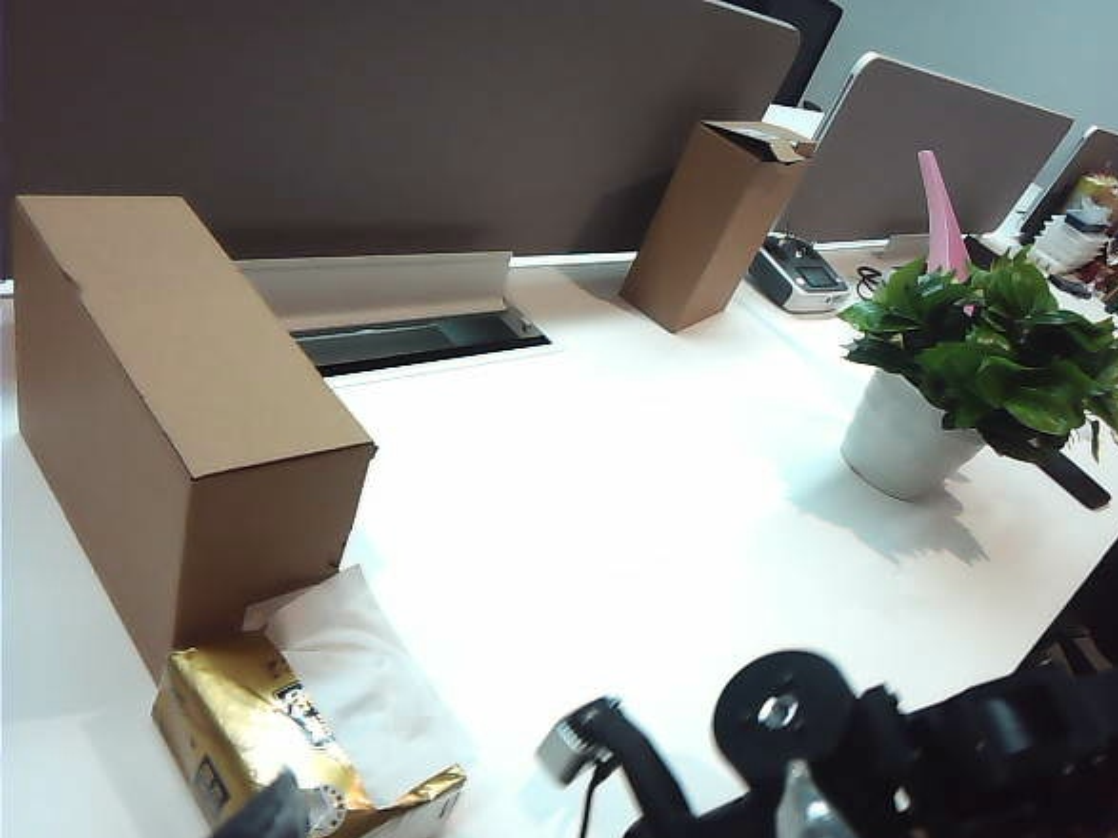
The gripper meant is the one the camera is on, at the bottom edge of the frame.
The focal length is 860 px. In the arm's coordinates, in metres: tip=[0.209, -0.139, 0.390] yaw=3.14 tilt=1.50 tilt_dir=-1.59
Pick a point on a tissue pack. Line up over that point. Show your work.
Tissue pack: pixel (239, 718)
Going straight down, the gripper lands: below the image
Gap right in the image ≈ -0.088 m
Gap up in the image ≈ 0.225 m
Image right, in the arm's axes = (cos(yaw), sin(yaw)) = (cos(3.14), sin(3.14)) = (-1.000, 0.002)
Image up, in the arm's axes = (-sin(yaw), cos(yaw)) = (-0.002, -1.000)
Move = gap right · image right + gap up · image up = -0.088 · (-1.000, 0.002) + 0.225 · (-0.002, -1.000) = (0.088, -0.225) m
Goal = tip + move = (0.209, -0.139) + (0.088, -0.225) = (0.297, -0.364) m
Distance to move = √(0.088² + (-0.225)²) = 0.242 m
Lined up already (within 0.02 m)? 0.242 ≥ 0.02, so no
